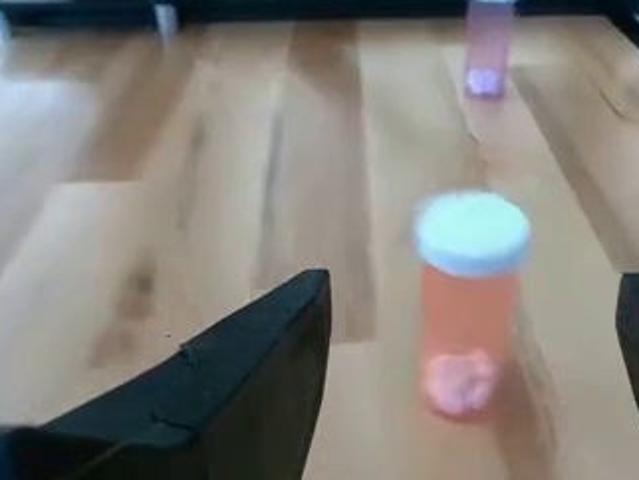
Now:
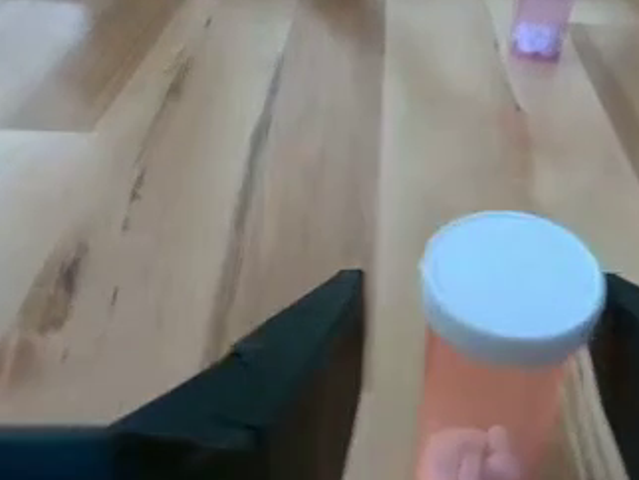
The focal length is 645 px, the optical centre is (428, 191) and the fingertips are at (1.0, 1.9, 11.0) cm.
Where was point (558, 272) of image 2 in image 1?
[505, 218]
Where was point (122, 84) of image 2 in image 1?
[151, 141]
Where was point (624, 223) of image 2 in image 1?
[561, 218]
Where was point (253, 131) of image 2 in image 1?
[264, 171]
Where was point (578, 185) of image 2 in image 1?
[526, 194]
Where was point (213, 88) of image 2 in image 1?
[226, 139]
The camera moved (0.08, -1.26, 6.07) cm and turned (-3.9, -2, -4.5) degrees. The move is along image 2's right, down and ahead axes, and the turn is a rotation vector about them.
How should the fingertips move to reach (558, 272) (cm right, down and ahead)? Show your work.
In image 1: (505, 218)
Lens distortion: small
Corrected for the turn = (505, 218) rotated by (3.9, 2, 4.5) degrees = (527, 181)
Parallax in y = 181 - 272 = -91 px
Pixels from centre = 181 - 191 = -10 px
Depth = (focal length * move down - pixels from centre * move ahead) / parallax = (645 * (-1.26) - (-10) * 6.07) / (-91) = (-812.7 - (-60.7)) / (-91) = -752 / (-91) = 8.3 cm
Right of the camera = (x - centre x) * depth / focal length = (558 - 428) * 8.3 / 645 = 1.7 cm
Down from the camera = (y - centre y) * depth / focal length = (272 - 191) * 8.3 / 645 = 1.0 cm
From the fingertips = (right, down, depth) - fingertips = (1.7, 1.0, 8.3) - (1.0, 1.9, 11.0) = (0.7, -0.9, -2.7) cm
Between the fingers? maybe
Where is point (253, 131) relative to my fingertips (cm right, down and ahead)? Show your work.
In image 1: (264, 171)
Lens distortion: small
Corrected for the turn = (264, 171) rotated by (3.9, 2, 4.5) degrees = (291, 115)
Parallax in x = 291 - 253 = 38 px
Pixels from centre = 291 - 428 = -137 px
Depth = (focal length * move right - pixels from centre * move ahead) / parallax = (645 * 0.08 - (-137) * 6.07) / 38 = (51.6 - (-831.59)) / 38 = 883.19 / 38 = 23.2 cm
Right of the camera = (x - centre x) * depth / focal length = (253 - 428) * 23.2 / 645 = -6.3 cm
Down from the camera = (y - centre y) * depth / focal length = (131 - 191) * 23.2 / 645 = -2.2 cm
From the fingertips = (right, down, depth) - fingertips = (-6.3, -2.2, 23.2) - (1.0, 1.9, 11.0) = (-7.3, -4.1, 12.2) cm
Between the fingers? no
